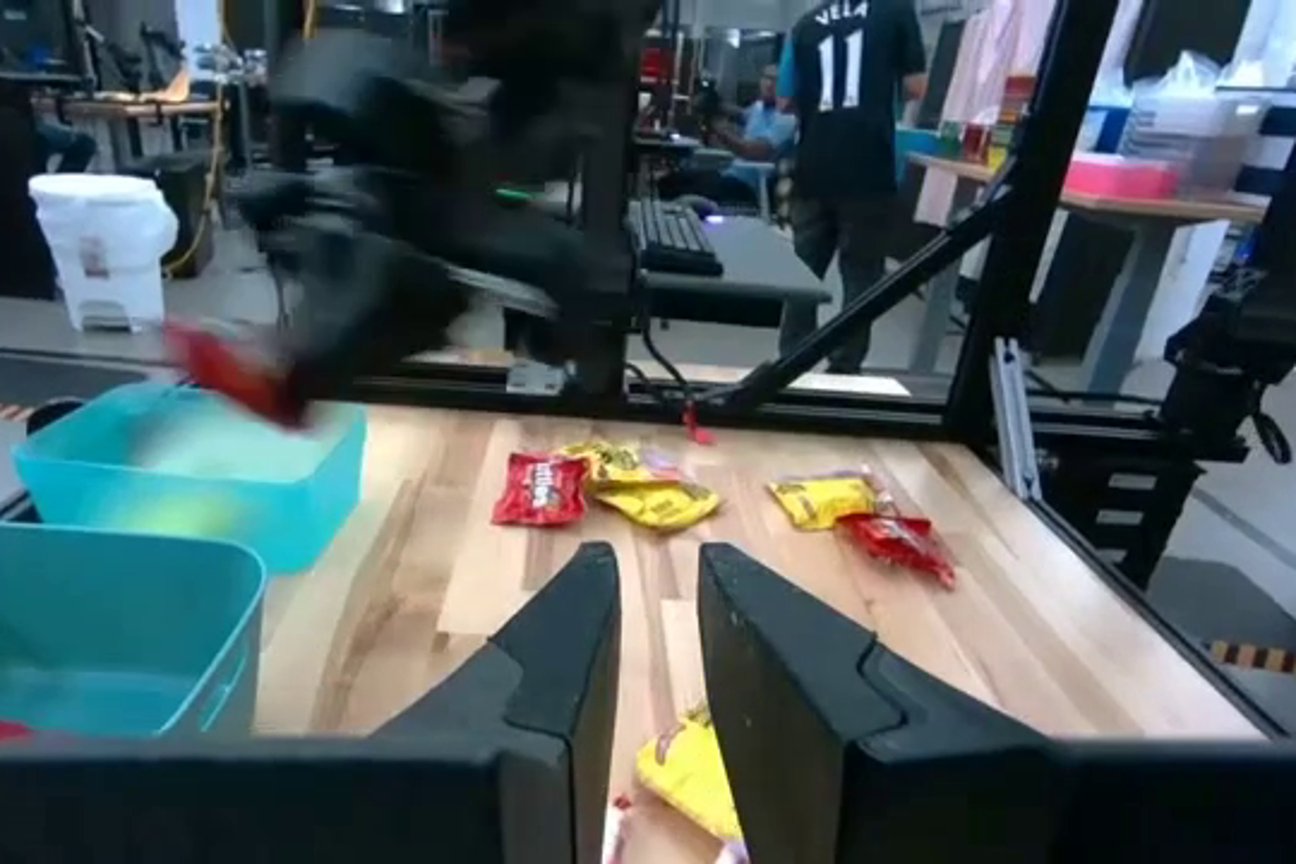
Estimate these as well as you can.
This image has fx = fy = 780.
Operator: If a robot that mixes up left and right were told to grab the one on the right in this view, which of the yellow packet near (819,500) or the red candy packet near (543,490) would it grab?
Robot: the red candy packet
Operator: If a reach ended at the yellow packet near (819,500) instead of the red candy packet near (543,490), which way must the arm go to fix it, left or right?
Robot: left
